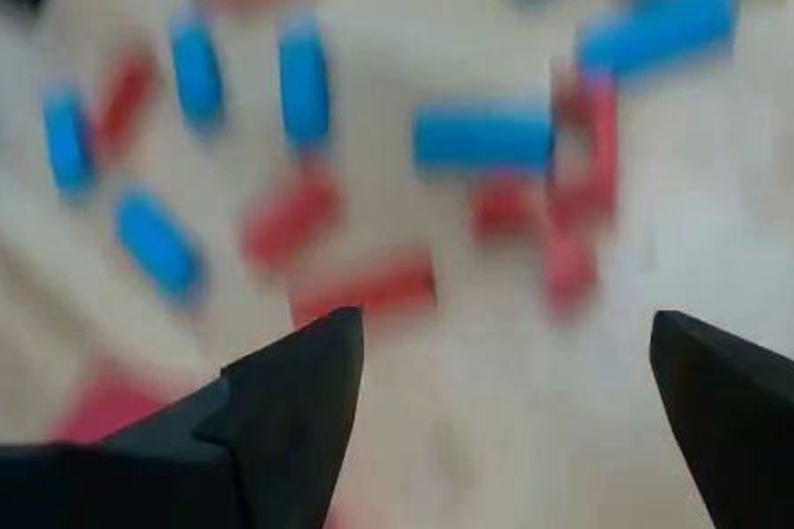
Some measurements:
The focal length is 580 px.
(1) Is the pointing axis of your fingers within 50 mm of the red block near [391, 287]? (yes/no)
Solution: No.
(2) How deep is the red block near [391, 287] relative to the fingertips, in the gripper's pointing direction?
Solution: 169 mm or so.
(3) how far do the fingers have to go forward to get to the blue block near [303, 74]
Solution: Something like 276 mm.
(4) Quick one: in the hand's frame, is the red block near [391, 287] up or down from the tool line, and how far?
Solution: Move the gripper 76 mm down.
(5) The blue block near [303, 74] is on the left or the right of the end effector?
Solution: Left for the blue block near [303, 74].
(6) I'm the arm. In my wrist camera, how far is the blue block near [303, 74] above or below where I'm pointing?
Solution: 19 mm up relative to the gripper axis.
